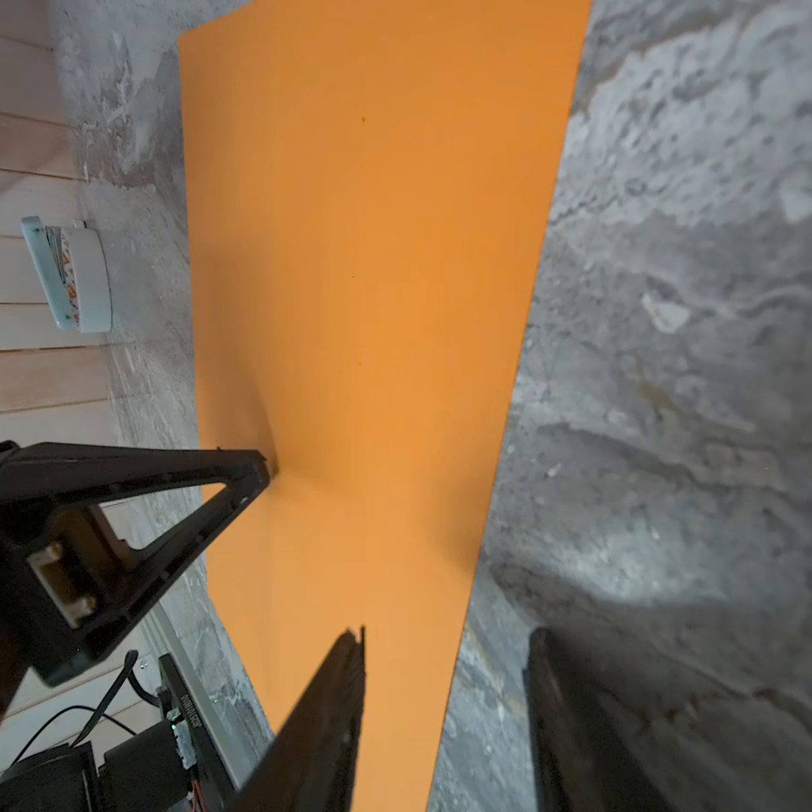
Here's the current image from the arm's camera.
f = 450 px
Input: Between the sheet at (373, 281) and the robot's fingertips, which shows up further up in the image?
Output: The sheet at (373, 281) is further up in the image.
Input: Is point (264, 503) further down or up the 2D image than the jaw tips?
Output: Point (264, 503) is further up in the 2D image.
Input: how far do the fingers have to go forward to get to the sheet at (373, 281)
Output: Roughly 2.3 inches ahead of the tips.
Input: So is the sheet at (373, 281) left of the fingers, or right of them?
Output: Left.
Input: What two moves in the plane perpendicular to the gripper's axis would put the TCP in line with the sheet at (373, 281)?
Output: Go 0.8 inches left and 2.4 inches up.
